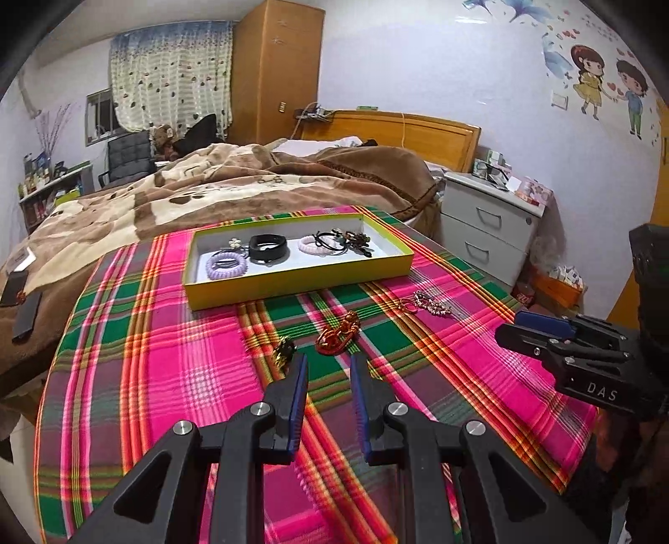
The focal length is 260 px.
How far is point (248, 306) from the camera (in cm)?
26.4
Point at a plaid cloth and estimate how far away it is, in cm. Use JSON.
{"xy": [140, 363], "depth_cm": 18.3}
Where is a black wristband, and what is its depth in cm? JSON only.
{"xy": [272, 254], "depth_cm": 33.0}
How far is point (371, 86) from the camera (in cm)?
135.3
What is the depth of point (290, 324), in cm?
24.8
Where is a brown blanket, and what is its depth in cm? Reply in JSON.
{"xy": [221, 182], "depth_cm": 95.4}
